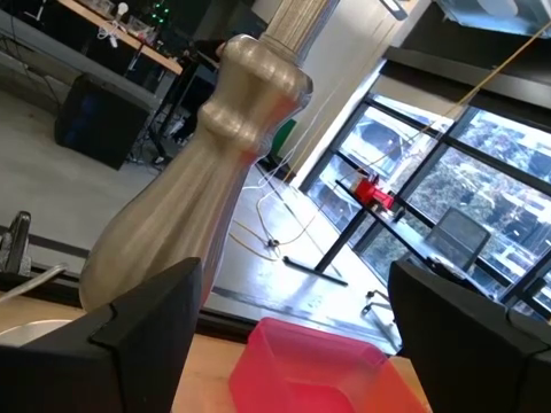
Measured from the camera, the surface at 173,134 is 3.40 m away.
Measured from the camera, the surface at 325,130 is 5.01 m away.
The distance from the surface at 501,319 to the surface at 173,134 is 3.54 m.
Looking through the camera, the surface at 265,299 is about 2.30 m away.
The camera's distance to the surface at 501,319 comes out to 0.07 m.
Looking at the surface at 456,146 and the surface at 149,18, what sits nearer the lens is the surface at 149,18.
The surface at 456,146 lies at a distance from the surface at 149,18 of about 3.20 m.
